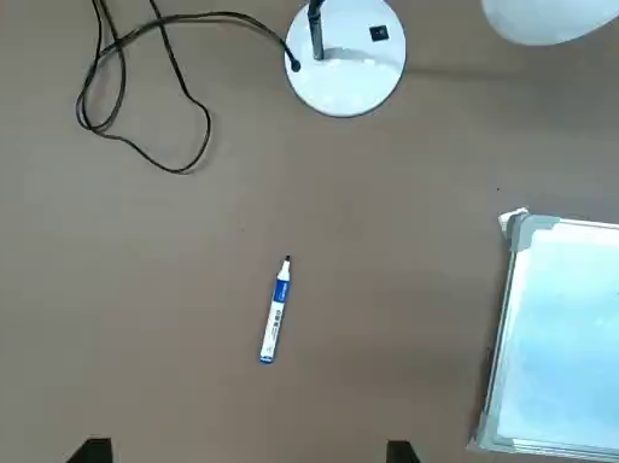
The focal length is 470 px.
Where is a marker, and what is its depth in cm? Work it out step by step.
Location: (281, 282)
Opposite edges: (265, 363), (287, 256)
Apparent span = sqrt((287 - 265)^2 + (363 - 256)^2) = 109 px
Actual span: about 13.6 cm
Distance = focal length * actual span / apparent span = 470 * 13.6 / 109 = 58.6 cm
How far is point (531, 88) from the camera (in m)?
0.544
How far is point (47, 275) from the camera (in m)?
0.593
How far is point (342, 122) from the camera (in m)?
0.557
